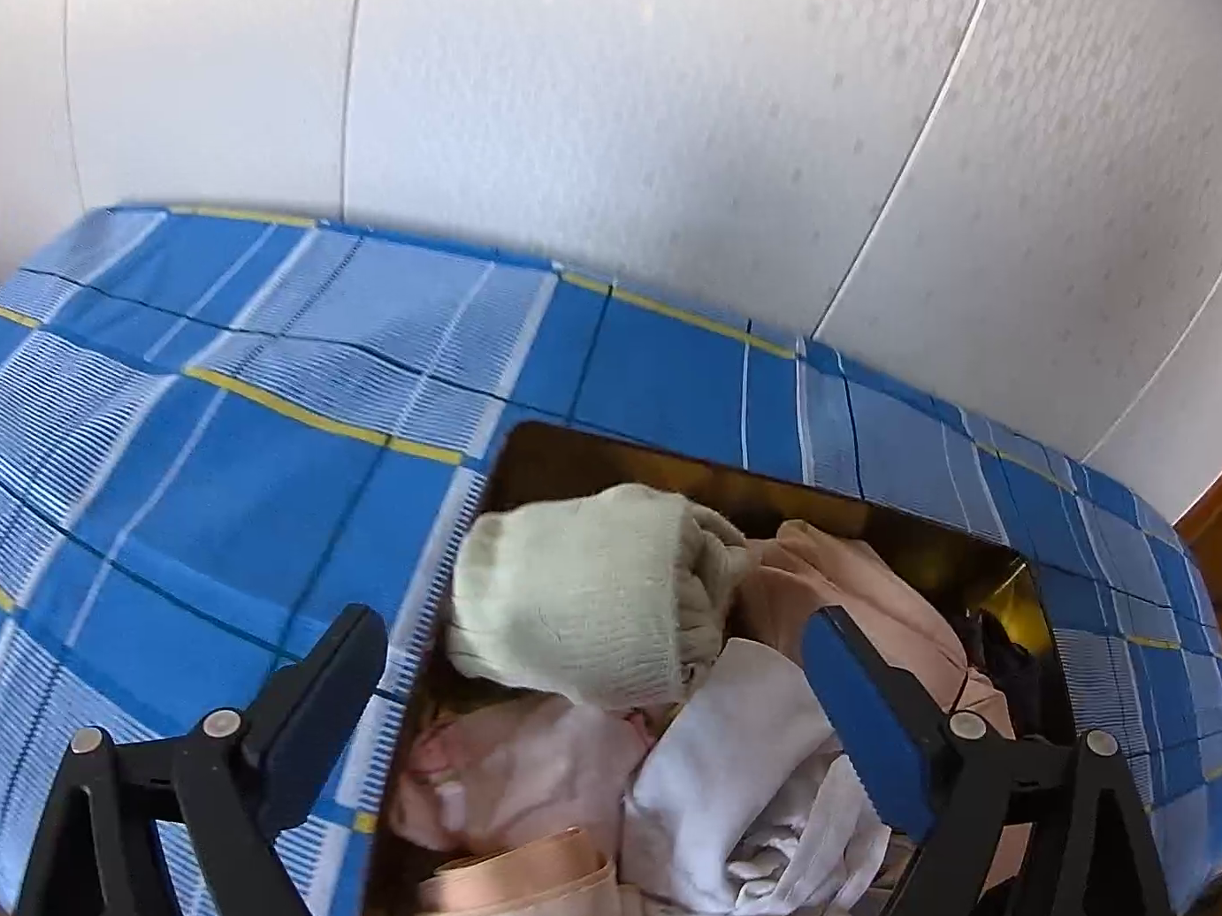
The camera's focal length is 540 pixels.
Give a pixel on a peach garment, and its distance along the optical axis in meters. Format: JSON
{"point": [863, 589], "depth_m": 0.191}
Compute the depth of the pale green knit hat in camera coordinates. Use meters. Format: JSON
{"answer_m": 0.139}
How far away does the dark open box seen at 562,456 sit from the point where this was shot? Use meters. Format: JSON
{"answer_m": 0.231}
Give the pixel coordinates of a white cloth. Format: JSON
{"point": [748, 792]}
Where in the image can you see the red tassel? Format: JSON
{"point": null}
